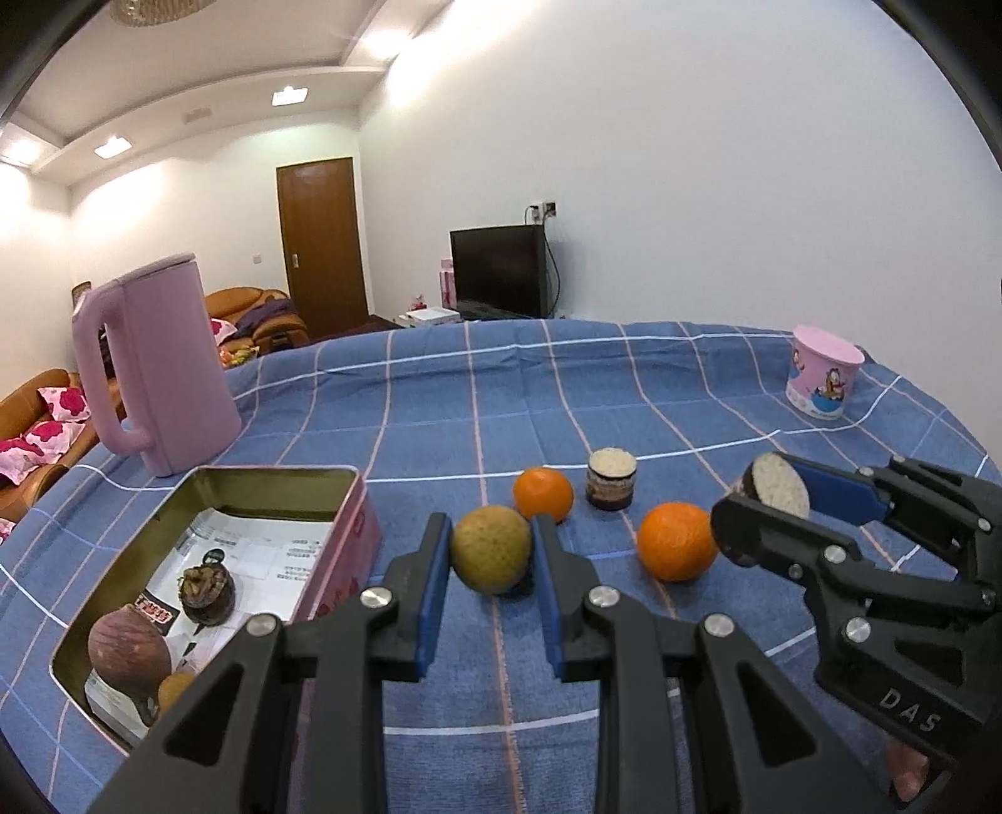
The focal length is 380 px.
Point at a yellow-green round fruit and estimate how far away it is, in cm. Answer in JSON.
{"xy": [491, 548], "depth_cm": 10.6}
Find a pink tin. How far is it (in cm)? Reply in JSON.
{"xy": [351, 501], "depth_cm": 19.3}
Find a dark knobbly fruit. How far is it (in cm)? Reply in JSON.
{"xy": [207, 592], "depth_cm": 15.6}
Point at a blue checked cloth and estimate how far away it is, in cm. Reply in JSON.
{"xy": [501, 401], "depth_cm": 38.4}
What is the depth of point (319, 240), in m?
3.58
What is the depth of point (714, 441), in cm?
30.0
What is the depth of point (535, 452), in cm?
30.6
